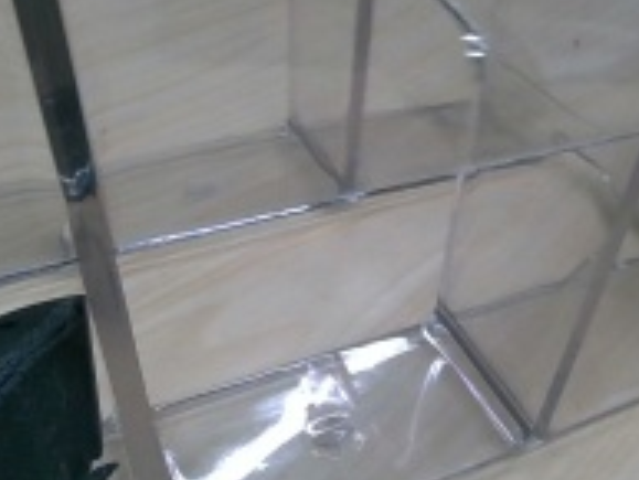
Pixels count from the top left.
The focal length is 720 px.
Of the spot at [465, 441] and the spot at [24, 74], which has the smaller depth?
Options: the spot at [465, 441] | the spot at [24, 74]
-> the spot at [465, 441]
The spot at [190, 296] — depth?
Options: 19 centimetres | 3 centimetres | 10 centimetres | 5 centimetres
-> 19 centimetres
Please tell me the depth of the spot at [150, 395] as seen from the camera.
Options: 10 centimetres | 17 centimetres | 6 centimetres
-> 17 centimetres
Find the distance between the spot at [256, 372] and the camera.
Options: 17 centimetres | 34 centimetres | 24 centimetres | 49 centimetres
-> 17 centimetres
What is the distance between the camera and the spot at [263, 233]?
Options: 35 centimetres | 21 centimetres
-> 21 centimetres
